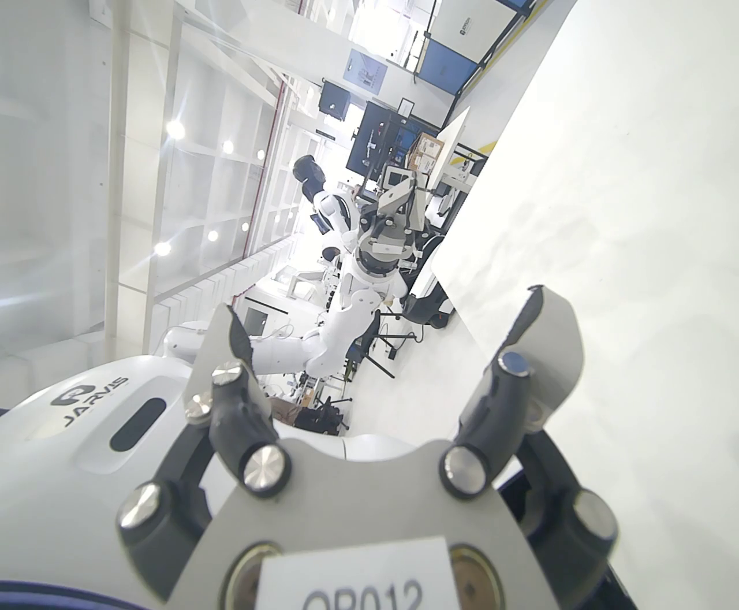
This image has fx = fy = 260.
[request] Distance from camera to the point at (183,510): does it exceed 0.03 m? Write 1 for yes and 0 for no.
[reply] 1
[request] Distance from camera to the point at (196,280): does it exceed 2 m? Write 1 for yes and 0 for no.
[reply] 1
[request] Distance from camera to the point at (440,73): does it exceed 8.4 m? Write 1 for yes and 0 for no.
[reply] 0
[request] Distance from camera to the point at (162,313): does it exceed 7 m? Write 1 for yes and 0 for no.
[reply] 0
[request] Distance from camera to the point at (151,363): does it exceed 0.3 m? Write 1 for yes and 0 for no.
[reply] 1
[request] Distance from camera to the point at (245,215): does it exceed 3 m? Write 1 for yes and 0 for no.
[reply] 1
